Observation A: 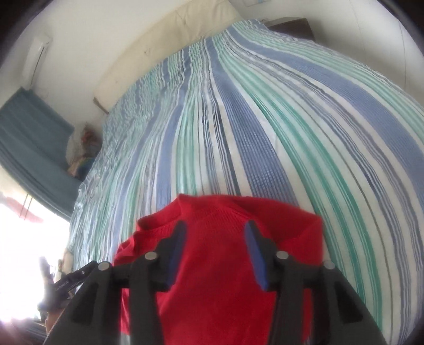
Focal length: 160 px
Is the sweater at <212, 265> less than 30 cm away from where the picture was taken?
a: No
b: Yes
b: Yes
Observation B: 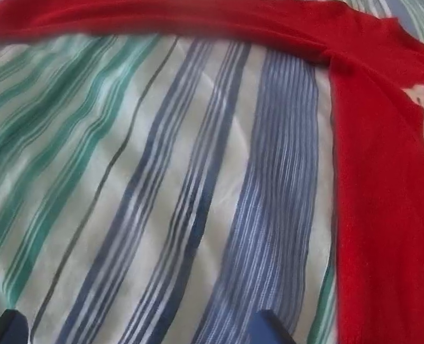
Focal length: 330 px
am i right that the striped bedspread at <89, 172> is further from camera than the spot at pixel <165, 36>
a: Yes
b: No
b: No
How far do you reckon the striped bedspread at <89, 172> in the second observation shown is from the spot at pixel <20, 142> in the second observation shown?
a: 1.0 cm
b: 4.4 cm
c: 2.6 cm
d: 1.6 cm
b: 4.4 cm
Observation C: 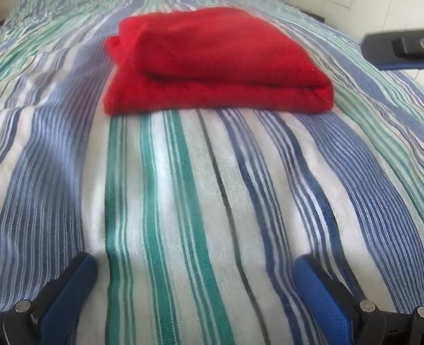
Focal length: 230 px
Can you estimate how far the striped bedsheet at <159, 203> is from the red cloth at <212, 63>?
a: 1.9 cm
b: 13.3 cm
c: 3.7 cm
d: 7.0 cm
b: 13.3 cm
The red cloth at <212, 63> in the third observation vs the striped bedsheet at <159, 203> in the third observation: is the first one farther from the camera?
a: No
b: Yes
b: Yes
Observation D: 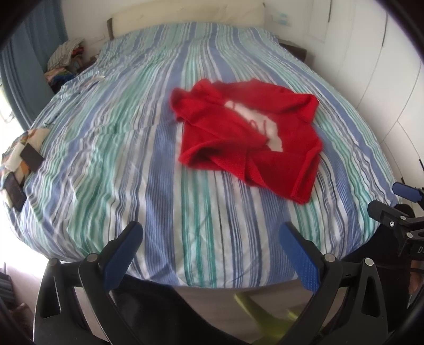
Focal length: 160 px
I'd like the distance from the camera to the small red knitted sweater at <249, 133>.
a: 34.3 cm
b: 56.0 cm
a: 34.3 cm
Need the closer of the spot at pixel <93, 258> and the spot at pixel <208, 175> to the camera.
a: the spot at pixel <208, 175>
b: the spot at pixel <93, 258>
b: the spot at pixel <93, 258>
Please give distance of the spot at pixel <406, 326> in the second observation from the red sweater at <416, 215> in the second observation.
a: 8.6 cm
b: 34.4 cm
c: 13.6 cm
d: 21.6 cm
a: 8.6 cm
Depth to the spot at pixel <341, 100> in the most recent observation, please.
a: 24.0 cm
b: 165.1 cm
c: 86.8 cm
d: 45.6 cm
d: 45.6 cm
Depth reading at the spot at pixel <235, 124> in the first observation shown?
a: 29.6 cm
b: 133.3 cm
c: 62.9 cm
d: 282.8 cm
a: 29.6 cm
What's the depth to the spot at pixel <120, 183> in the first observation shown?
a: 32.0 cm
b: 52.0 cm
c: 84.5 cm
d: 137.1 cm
b: 52.0 cm
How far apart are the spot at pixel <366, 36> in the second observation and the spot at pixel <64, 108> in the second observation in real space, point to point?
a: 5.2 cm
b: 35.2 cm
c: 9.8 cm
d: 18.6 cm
b: 35.2 cm
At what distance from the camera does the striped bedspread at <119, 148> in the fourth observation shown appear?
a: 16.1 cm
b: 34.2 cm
b: 34.2 cm
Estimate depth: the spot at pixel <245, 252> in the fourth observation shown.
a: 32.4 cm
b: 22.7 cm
b: 22.7 cm
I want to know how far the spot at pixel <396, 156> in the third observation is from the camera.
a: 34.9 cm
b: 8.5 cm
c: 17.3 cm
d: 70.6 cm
c: 17.3 cm
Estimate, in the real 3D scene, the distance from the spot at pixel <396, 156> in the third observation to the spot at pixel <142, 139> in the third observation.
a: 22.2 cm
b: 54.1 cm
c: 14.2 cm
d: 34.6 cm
a: 22.2 cm
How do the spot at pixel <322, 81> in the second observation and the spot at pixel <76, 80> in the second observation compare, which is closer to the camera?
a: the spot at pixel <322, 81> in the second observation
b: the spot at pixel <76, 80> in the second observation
b: the spot at pixel <76, 80> in the second observation
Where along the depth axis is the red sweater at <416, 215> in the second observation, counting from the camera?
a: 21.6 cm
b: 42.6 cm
a: 21.6 cm
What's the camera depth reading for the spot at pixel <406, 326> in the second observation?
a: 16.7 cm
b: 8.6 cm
a: 16.7 cm
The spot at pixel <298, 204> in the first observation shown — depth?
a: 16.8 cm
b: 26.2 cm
a: 16.8 cm
